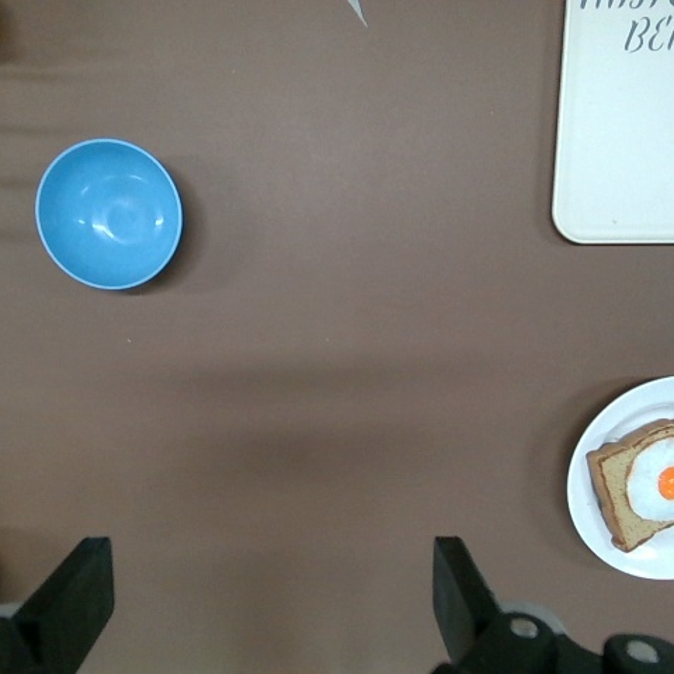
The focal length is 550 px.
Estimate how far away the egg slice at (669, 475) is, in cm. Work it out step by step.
Real span ≈ 8.8 cm
Edges: (669, 437), (669, 520)
Apparent span = 520 - 437 = 83 px
Depth = focal length · real span / apparent span = 550 · 8.8 / 83 = 58.3 cm
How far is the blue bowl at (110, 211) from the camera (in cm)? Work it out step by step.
Real span ≈ 13.4 cm
Edges: (54, 160), (161, 267)
Apparent span = √((161 - 54)² + (267 - 160)²) = 151 px
Depth = focal length · real span / apparent span = 550 · 13.4 / 151 = 48.8 cm
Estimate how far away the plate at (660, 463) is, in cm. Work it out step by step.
Real span ≈ 21.6 cm
Edges: (660, 379), (660, 579)
Apparent span = 579 - 379 = 200 px
Depth = focal length · real span / apparent span = 550 · 21.6 / 200 = 59.4 cm
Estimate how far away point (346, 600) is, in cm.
61.4
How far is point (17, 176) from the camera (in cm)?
54.4
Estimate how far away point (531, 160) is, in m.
0.53
